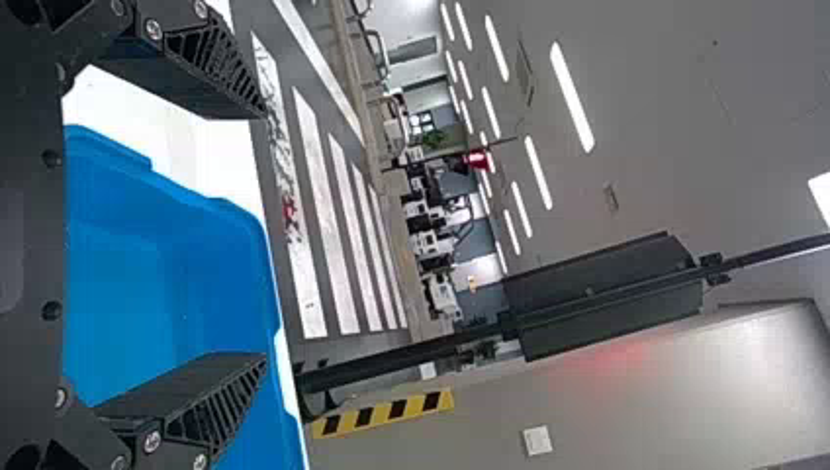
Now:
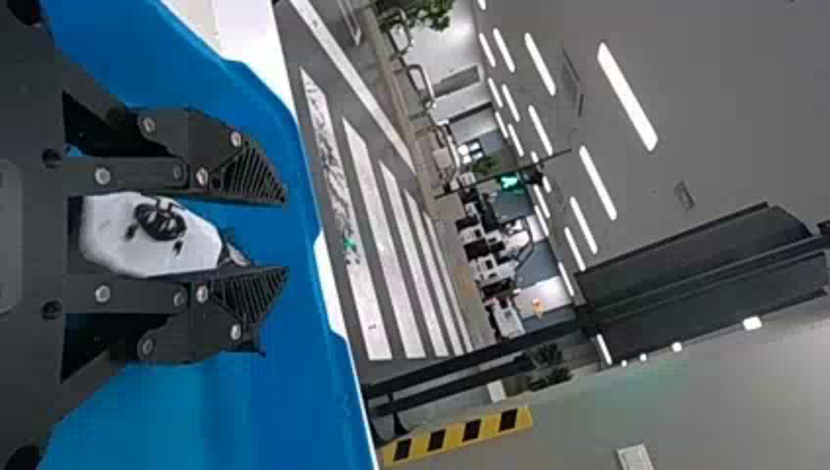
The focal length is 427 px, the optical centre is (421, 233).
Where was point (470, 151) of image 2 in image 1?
[421, 123]
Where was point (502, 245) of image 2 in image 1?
[443, 221]
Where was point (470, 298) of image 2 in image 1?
[408, 271]
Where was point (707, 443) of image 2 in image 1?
[597, 426]
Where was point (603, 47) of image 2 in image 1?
[556, 46]
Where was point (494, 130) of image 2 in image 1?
[447, 103]
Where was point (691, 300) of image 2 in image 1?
[595, 313]
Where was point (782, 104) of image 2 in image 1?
[697, 133]
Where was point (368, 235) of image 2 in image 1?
[312, 212]
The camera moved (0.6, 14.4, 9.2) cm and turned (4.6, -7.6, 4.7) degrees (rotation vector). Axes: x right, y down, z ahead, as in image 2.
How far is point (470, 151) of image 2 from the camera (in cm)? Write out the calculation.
Match in image 1: (421, 123)
Lens distortion: small
With the camera's turn undone = (421, 123) rotated by (-4.6, 7.6, -4.7) degrees = (470, 156)
Shift in y = 156 − 151 = 5 px, too small to triangulate
Depth by eye ≈ 890.8 cm
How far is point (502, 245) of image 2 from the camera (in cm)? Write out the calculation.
Match in image 1: (443, 221)
Lens distortion: small
With the camera's turn undone = (443, 221) rotated by (-4.6, 7.6, -4.7) degrees = (501, 251)
Shift in y = 251 − 245 = 6 px, too small to triangulate
Depth by eye ≈ 988.6 cm
